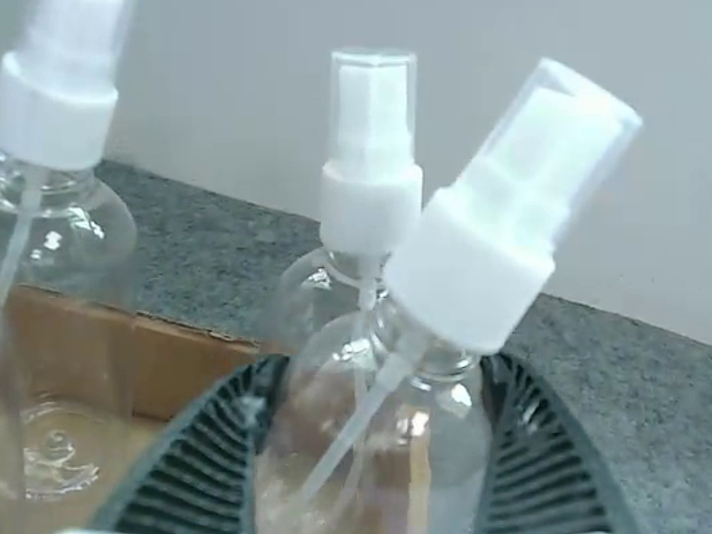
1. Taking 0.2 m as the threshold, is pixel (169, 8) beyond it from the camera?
Yes
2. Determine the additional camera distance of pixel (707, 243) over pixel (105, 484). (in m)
Approximately 0.122 m
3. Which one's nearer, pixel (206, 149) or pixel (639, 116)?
Pixel (639, 116)
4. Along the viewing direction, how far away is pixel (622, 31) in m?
Approximately 0.272 m
